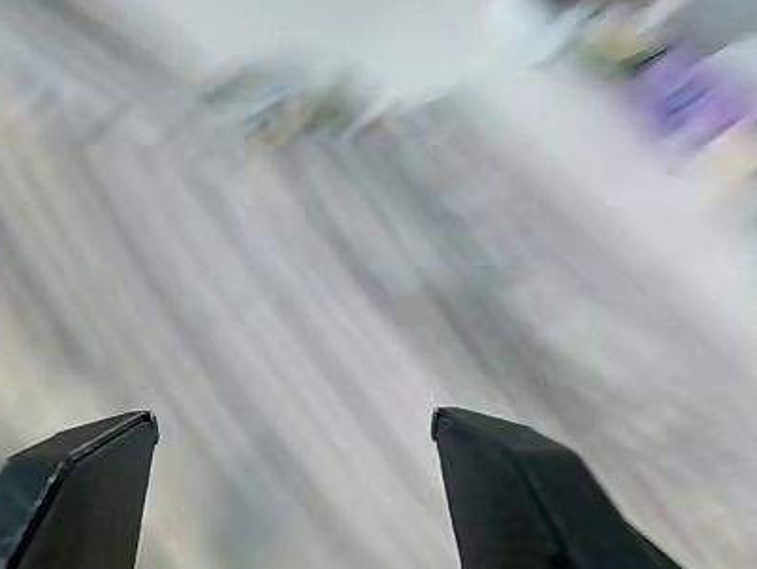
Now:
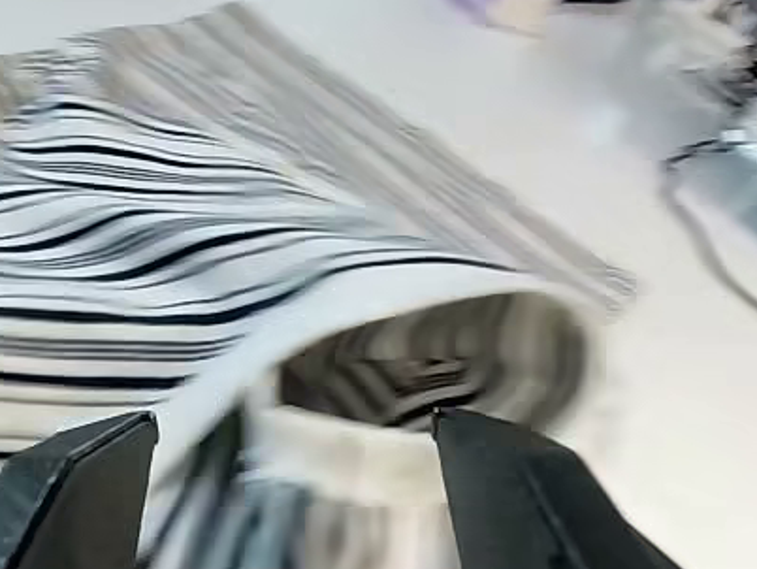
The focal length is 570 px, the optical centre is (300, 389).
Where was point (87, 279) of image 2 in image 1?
moved
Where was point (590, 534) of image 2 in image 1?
on the gripper
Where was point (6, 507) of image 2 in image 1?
on the gripper
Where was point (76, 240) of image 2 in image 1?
moved
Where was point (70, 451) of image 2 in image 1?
on the gripper
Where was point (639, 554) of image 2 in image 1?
on the gripper
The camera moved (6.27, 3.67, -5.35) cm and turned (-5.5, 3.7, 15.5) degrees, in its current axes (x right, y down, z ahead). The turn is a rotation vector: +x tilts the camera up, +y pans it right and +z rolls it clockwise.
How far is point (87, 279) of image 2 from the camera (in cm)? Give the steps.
In image 1: it moved, so can't triangulate
Depth ≈ 21.0 cm
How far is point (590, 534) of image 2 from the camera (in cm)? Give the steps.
In image 1: it moves with the camera, so can't triangulate
Depth ≈ 6.1 cm
